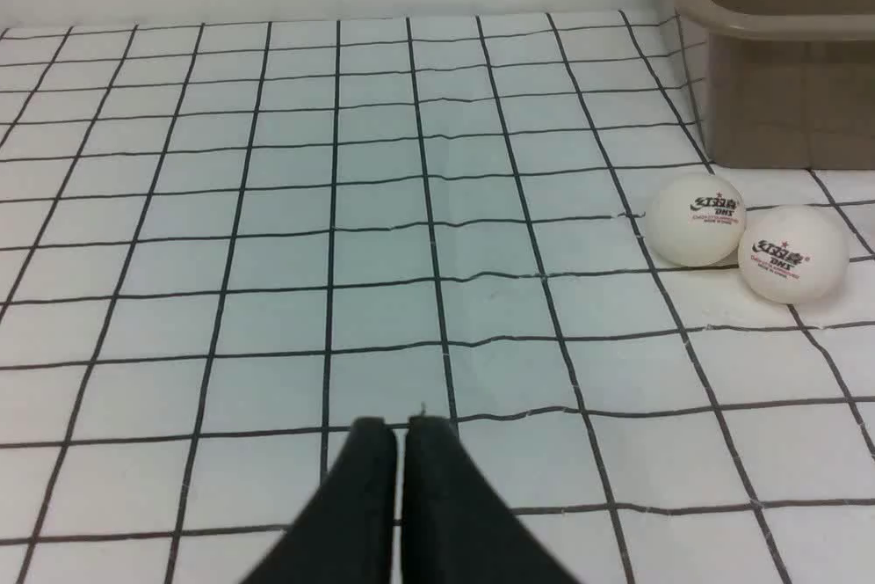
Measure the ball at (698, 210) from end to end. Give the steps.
Actual size ≈ 3.9 cm
Endpoints: (676, 263), (713, 175)
Size in the image = √((713 − 676)² + (263 − 175)²) = 95 px
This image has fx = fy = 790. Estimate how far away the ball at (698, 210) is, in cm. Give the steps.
Depth = focal length × actual size ÷ size in the image = 790 × 3.9 ÷ 95 = 32.4 cm
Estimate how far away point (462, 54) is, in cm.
50.5
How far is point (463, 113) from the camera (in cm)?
45.1
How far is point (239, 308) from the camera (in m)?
0.336
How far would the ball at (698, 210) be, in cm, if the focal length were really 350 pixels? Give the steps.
Depth = focal length × actual size ÷ size in the image = 350 × 3.9 ÷ 95 = 14.4 cm
